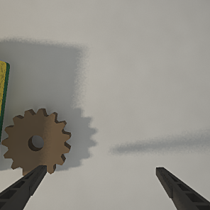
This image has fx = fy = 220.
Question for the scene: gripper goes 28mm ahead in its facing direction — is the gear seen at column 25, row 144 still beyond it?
nope
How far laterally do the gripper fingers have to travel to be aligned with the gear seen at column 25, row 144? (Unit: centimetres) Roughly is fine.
left: 6cm
